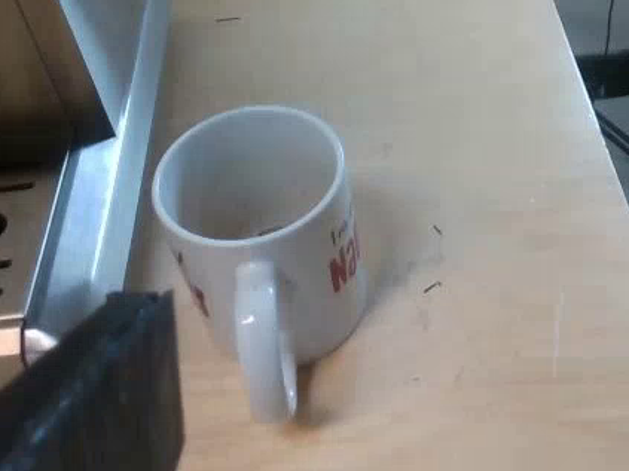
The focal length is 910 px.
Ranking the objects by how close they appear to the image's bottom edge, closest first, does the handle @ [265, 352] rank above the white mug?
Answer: yes
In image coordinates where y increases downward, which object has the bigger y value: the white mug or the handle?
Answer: the handle
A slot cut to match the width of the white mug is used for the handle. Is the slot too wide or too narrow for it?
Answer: too wide
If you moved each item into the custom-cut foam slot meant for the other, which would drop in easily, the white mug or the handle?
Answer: the handle
